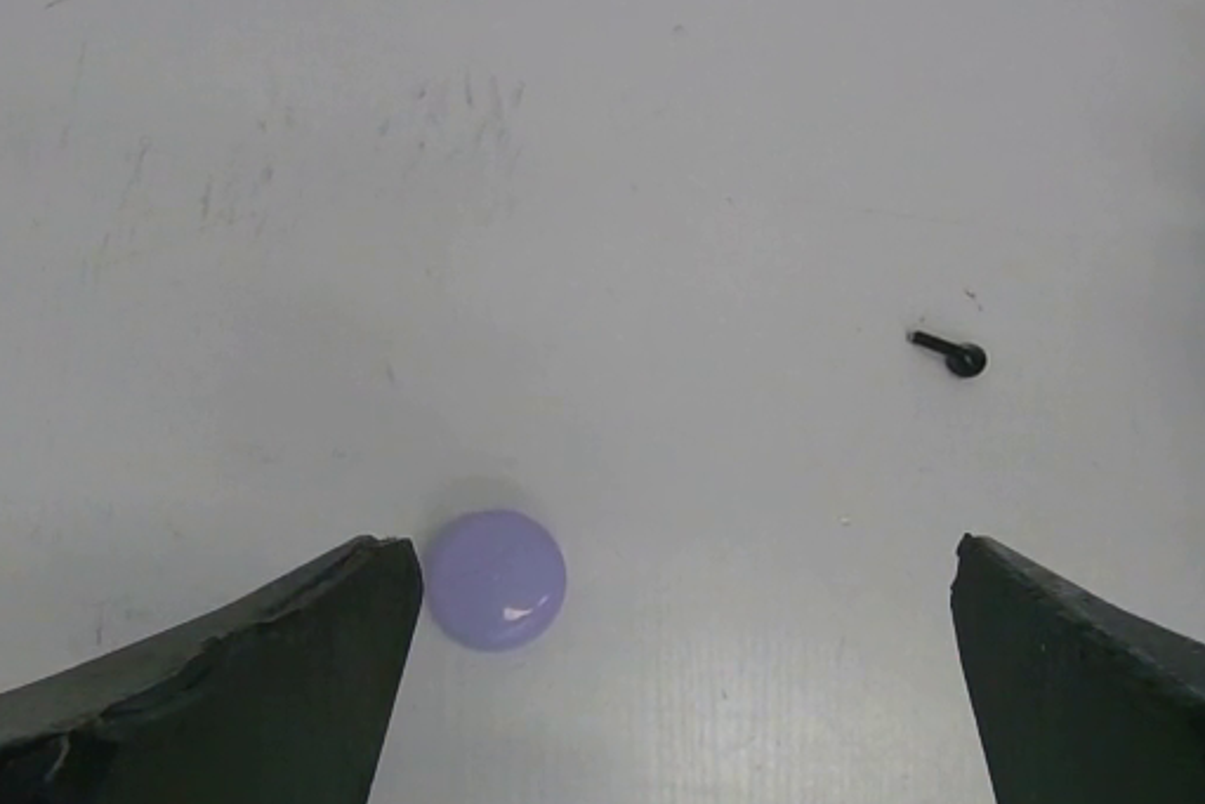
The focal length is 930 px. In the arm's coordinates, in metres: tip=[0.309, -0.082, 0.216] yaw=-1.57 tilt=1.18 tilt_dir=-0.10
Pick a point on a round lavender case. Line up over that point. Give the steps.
Round lavender case: at (496, 569)
Spot straight below the gripper: (557, 647)
Error right in the image ≈ -0.023 m
Error up in the image ≈ 0.024 m
Image right, in the arm's axes = (cos(yaw), sin(yaw)) = (cos(-1.57), sin(-1.57)) = (0.001, -1.000)
Image up, in the arm's axes = (-sin(yaw), cos(yaw)) = (1.000, 0.001)
Move = error right * image right + error up * image up = -0.023 * (0.001, -1.000) + 0.024 * (1.000, 0.001) = (0.024, 0.023) m
New position = tip + move = (0.309, -0.082) + (0.024, 0.023) = (0.333, -0.059) m
Length of the move = sqrt(0.024^2 + 0.023^2) = 0.033 m
Lined up before the move (within 0.02 m)? 0.033 >= 0.02, so no
